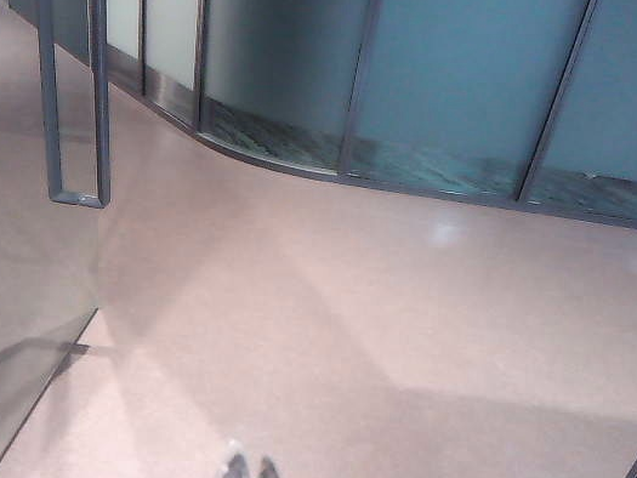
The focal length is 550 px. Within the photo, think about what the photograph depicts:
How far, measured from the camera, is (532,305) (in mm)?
2131

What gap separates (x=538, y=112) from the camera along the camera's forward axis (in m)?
2.918

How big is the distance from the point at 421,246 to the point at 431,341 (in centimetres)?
73.5

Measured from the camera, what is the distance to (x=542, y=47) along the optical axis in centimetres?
277.0

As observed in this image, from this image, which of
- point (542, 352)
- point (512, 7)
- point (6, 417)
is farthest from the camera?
point (512, 7)

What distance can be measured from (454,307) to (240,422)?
993mm

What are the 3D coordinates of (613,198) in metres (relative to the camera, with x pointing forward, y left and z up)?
(3.162, -1.650, 0.226)

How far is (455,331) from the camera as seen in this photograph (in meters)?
1.858

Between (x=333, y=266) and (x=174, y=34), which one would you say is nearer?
(x=333, y=266)

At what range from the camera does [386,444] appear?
1329mm

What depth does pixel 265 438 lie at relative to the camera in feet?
4.184

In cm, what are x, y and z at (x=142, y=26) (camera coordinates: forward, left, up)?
(340.7, 107.7, 130.2)

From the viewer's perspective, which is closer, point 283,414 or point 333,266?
point 283,414

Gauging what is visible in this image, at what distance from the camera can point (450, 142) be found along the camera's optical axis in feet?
9.831

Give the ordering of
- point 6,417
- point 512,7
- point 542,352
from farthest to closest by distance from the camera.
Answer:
point 512,7, point 542,352, point 6,417

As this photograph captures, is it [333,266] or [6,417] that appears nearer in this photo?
[6,417]

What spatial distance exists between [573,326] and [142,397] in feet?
5.033

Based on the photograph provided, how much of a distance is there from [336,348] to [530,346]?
0.691 metres

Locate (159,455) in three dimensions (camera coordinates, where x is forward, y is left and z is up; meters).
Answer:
(1.175, 0.345, -0.470)

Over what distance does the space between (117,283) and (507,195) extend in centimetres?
224.2

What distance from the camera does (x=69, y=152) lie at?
4.401ft

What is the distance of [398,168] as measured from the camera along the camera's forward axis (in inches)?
121.03

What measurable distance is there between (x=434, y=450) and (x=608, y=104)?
230.7 cm
